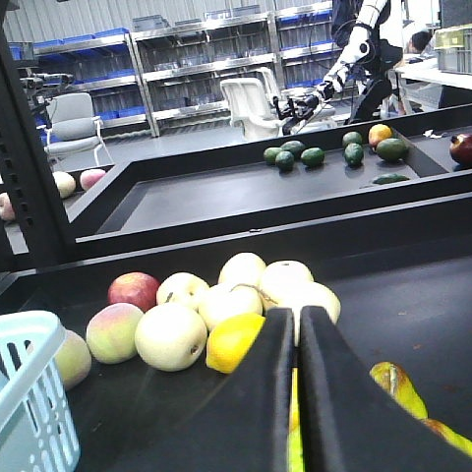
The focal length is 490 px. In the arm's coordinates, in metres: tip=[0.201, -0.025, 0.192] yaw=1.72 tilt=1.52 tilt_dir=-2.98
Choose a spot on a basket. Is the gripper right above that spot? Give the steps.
Basket: pixel (27, 427)
Where the gripper would land: below the picture
Error right in the picture ≈ -0.240 m
Error up in the picture ≈ 0.209 m
Picture right, in the arm's axes = (cos(yaw), sin(yaw)) = (cos(1.72), sin(1.72)) = (-0.149, 0.989)
Picture up, in the arm's axes = (-sin(yaw), cos(yaw)) = (-0.989, -0.149)
Move = error right × picture right + error up × picture up = -0.240 × (-0.149, 0.989) + 0.209 × (-0.989, -0.149) = (-0.171, -0.269) m
Goal = tip + move = (0.201, -0.025) + (-0.171, -0.269) = (0.030, -0.294) m
Length of the move = √((-0.171)² + (-0.269)²) = 0.319 m
Lined up (within 0.02 m)? 0.319 ≥ 0.02, so no
